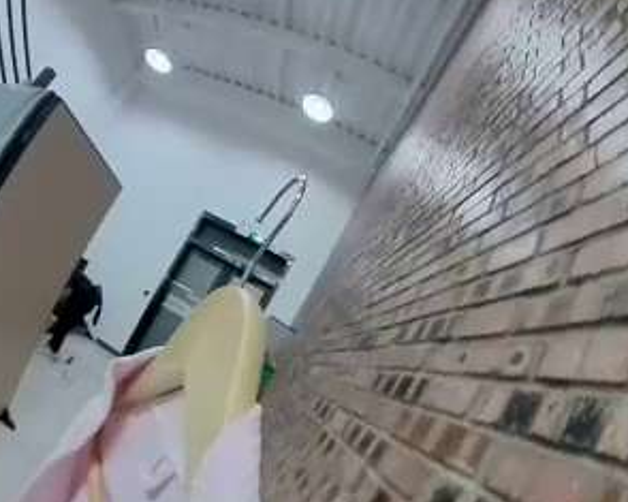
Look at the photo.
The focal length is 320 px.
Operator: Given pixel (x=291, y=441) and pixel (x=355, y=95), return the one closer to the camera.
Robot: pixel (x=291, y=441)
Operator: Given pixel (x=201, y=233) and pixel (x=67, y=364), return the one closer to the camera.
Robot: pixel (x=67, y=364)
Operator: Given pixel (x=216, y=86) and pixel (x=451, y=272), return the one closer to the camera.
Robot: pixel (x=451, y=272)
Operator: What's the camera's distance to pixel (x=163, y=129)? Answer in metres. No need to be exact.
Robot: 7.1
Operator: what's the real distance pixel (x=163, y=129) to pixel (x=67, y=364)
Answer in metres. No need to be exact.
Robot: 5.7
